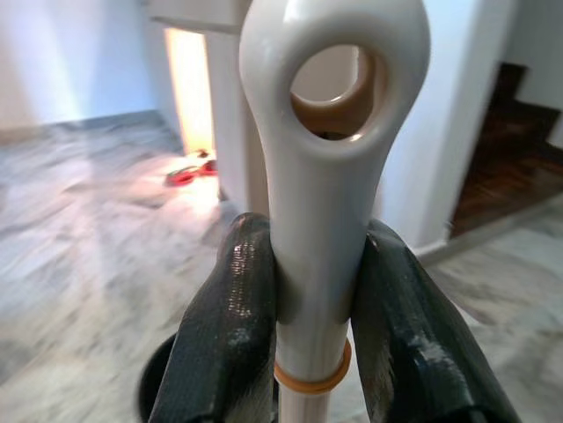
Input: Is the gap between the camera and point (x=298, y=124) smaller than 30 millimeters?
Output: No.
Input: depth of point (x=310, y=142)
Answer in a sentence.
Output: I'd say 59 millimeters.
Input: Which object has the greater depth, point (x=52, y=373) or point (x=274, y=198)? Answer in a sentence.
Output: I think point (x=52, y=373).
